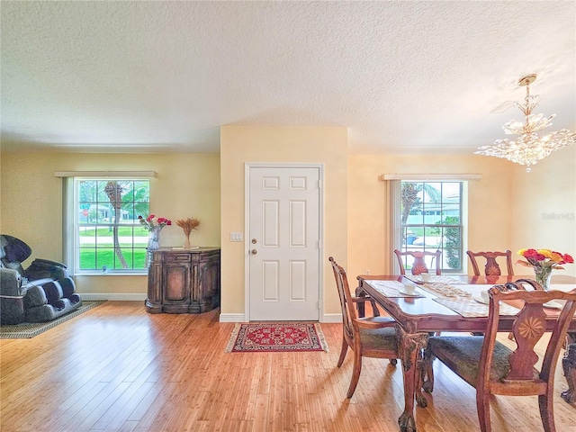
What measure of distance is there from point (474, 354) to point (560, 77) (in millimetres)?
2462

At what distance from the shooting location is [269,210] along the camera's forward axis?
3443mm

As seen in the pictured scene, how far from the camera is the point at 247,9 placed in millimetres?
1595

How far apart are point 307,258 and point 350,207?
5.52 feet

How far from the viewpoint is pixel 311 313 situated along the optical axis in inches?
135

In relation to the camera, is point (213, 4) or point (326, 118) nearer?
point (213, 4)

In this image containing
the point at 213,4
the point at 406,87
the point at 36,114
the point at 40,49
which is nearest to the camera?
the point at 213,4

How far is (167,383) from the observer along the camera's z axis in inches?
84.1

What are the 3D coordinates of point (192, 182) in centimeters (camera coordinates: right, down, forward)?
(-168, -59, 461)

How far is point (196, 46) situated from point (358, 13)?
1133mm

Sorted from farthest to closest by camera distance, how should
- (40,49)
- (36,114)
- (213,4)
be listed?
1. (36,114)
2. (40,49)
3. (213,4)

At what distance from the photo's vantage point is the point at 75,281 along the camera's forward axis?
4.48 meters

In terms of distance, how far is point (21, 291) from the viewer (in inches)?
130

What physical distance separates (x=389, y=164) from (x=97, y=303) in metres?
5.43

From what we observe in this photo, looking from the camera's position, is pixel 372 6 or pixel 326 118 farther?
pixel 326 118

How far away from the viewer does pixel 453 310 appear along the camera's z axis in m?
1.73

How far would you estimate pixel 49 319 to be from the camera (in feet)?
11.1

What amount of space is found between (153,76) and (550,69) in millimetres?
3325

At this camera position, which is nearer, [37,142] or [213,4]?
[213,4]

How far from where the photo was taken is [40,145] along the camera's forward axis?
163 inches

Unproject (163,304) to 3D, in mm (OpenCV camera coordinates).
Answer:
(-1793, 1275, 3793)

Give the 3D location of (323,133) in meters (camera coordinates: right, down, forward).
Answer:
(0.46, -1.08, 3.44)

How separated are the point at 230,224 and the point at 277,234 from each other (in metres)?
0.62
